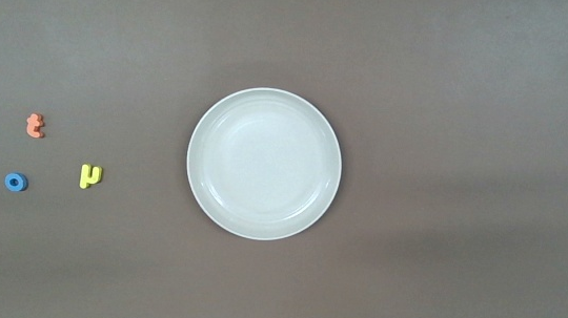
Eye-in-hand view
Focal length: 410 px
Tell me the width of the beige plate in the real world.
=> approx. 7.9 inches
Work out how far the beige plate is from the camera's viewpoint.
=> approx. 21.3 inches
